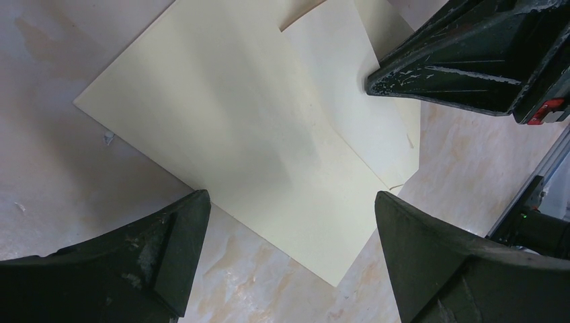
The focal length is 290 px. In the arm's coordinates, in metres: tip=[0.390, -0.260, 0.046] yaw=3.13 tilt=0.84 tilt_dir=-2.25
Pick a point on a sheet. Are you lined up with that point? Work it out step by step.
Sheet: at (204, 95)
Where the gripper would land if lowered straight down: (261, 184)
Gap right in the picture ≈ -0.032 m
Gap up in the picture ≈ 0.052 m
Picture right, in the arm's axes = (cos(yaw), sin(yaw)) = (cos(3.13), sin(3.13)) = (-1.000, 0.012)
Picture up, in the arm's axes = (-sin(yaw), cos(yaw)) = (-0.012, -1.000)
Move = gap right * picture right + gap up * picture up = -0.032 * (-1.000, 0.012) + 0.052 * (-0.012, -1.000) = (0.031, -0.052) m
New position = tip + move = (0.390, -0.260) + (0.031, -0.052) = (0.421, -0.312) m
Length of the move = sqrt(0.031^2 + (-0.052)^2) = 0.061 m
Lined up (within 0.02 m)? 0.061 >= 0.02, so no
